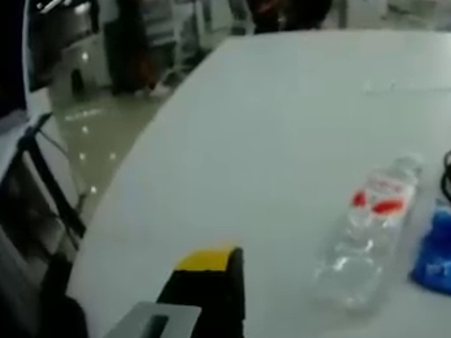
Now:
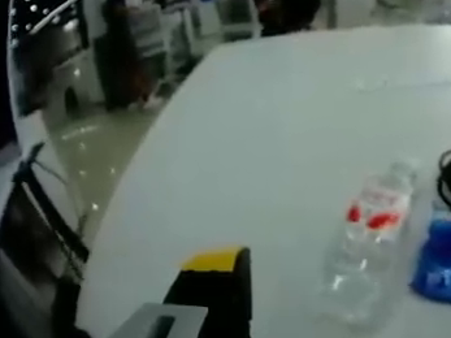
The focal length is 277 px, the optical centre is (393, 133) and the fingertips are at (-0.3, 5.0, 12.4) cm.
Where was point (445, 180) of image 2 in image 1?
[449, 177]
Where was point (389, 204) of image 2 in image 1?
[394, 192]
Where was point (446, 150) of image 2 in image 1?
[450, 149]
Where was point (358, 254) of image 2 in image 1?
[361, 238]
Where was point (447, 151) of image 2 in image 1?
out of view
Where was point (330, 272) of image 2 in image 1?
[332, 255]
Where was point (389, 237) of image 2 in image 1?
[393, 223]
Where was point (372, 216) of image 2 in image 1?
[377, 202]
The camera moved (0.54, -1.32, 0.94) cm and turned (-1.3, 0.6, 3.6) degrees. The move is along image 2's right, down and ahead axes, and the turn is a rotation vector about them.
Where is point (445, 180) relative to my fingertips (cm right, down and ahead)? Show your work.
Match in image 1: (449, 177)
Lens distortion: small
Corrected for the turn = (449, 177) rotated by (1.3, -0.6, -3.6) degrees = (448, 167)
Parallax in y = 167 - 180 = -13 px
Pixels from centre = 167 - 133 = 34 px
Depth = (focal length × move down - pixels from centre × move ahead) / parallax = (277 × (-1.32) - 34 × 0.94) / (-13) = (-365.64 - 31.96) / (-13) = -397.6 / (-13) = 30.6 cm
Right of the camera = (x - centre x) × depth / focal length = (445 - 393) × 30.6 / 277 = 5.7 cm
Down from the camera = (y - centre y) × depth / focal length = (180 - 133) × 30.6 / 277 = 5.2 cm
From the fingertips = (right, down, depth) - fingertips = (5.7, 5.2, 30.6) - (-0.3, 5.0, 12.4) = (6.0, 0.2, 18.2) cm
Between the fingers? no
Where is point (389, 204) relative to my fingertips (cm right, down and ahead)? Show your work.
Match in image 1: (394, 192)
Lens distortion: small
Corrected for the turn = (394, 192) rotated by (1.3, -0.6, -3.6) degrees = (395, 185)
Parallax in y = 185 - 204 = -19 px
Pixels from centre = 185 - 133 = 52 px
Depth = (focal length × move down - pixels from centre × move ahead) / parallax = (277 × (-1.32) - 52 × 0.94) / (-19) = (-365.64 - 48.88) / (-19) = -414.52 / (-19) = 21.8 cm
Right of the camera = (x - centre x) × depth / focal length = (389 - 393) × 21.8 / 277 = -0.3 cm
Down from the camera = (y - centre y) × depth / focal length = (204 - 133) × 21.8 / 277 = 5.6 cm
From the fingertips = (right, down, depth) - fingertips = (-0.3, 5.6, 21.8) - (-0.3, 5.0, 12.4) = (0.0, 0.6, 9.4) cm
Between the fingers? no
